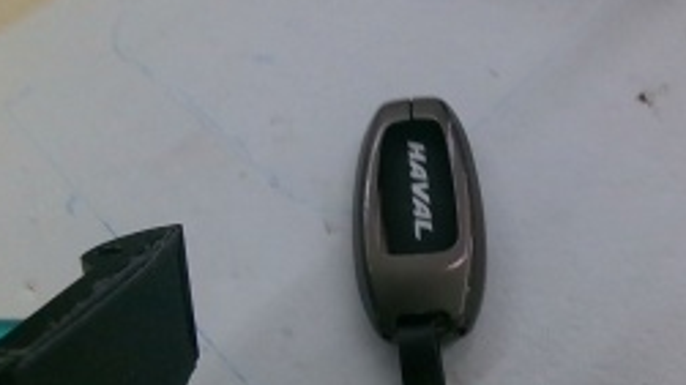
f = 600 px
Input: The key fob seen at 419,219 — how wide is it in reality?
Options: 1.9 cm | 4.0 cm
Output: 4.0 cm
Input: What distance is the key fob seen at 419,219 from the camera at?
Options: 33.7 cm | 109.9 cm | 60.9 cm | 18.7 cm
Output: 18.7 cm
